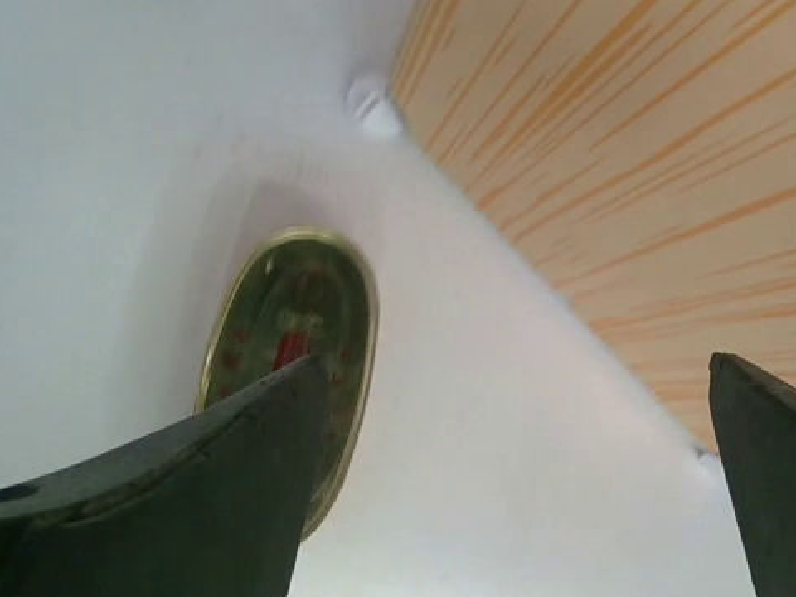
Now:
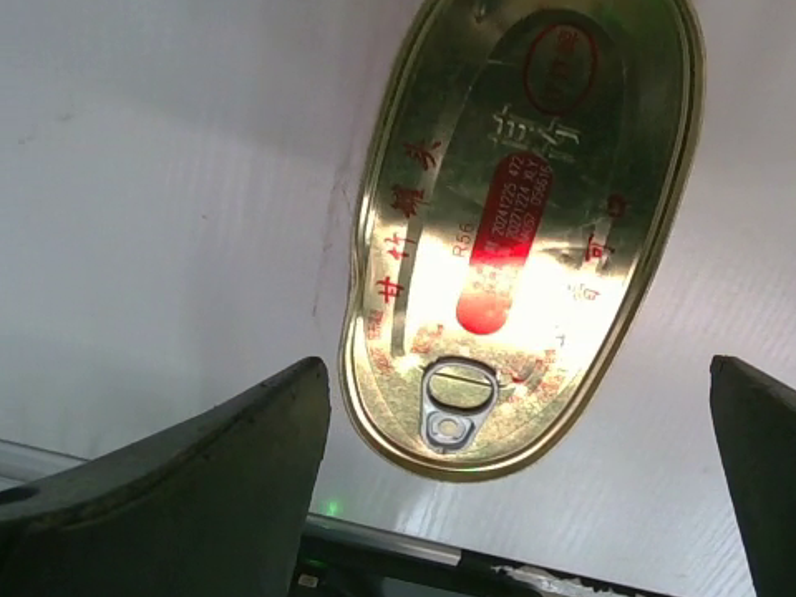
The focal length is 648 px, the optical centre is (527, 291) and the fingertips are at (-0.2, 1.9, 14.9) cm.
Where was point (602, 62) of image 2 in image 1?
[329, 286]
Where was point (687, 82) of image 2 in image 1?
[370, 294]
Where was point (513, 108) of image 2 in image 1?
[288, 308]
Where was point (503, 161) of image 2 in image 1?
[284, 335]
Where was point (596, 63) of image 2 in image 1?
[326, 287]
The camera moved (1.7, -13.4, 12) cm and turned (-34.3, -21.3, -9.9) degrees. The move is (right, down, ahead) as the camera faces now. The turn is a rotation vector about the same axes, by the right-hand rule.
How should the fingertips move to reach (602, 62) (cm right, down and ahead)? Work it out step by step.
In image 1: (329, 286)
Lens distortion: small
Corrected for the turn = (329, 286) rotated by (34.3, 21.3, 9.9) degrees = (610, -171)
Parallax in y = -171 - 62 = -233 px
Pixels from centre = -171 - 291 = -462 px
Depth = (focal length * move down - pixels from centre * move ahead) / parallax = (648 * (-13.4) - (-462) * 12) / (-233) = (-8683.2 - (-5544)) / (-233) = -3139.2 / (-233) = 13.5 cm
Right of the camera = (x - centre x) * depth / focal length = (602 - 527) * 13.5 / 648 = 1.6 cm
Down from the camera = (y - centre y) * depth / focal length = (62 - 291) * 13.5 / 648 = -4.8 cm
Offset = (right, down, depth) - fingertips = (1.6, -4.8, 13.5) - (-0.2, 1.9, 14.9) = (1.8, -6.7, -1.4) cm
Between the fingers? no
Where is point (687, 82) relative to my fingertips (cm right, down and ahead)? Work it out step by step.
In image 1: (370, 294)
Lens distortion: small
Corrected for the turn = (370, 294) rotated by (34.3, 21.3, 9.9) degrees = (656, -157)
Parallax in y = -157 - 82 = -239 px
Pixels from centre = -157 - 291 = -448 px
Depth = (focal length * move down - pixels from centre * move ahead) / parallax = (648 * (-13.4) - (-448) * 12) / (-239) = (-8683.2 - (-5376)) / (-239) = -3307.2 / (-239) = 13.8 cm
Right of the camera = (x - centre x) * depth / focal length = (687 - 527) * 13.8 / 648 = 3.4 cm
Down from the camera = (y - centre y) * depth / focal length = (82 - 291) * 13.8 / 648 = -4.5 cm
Offset = (right, down, depth) - fingertips = (3.4, -4.5, 13.8) - (-0.2, 1.9, 14.9) = (3.6, -6.4, -1.1) cm
Between the fingers? no
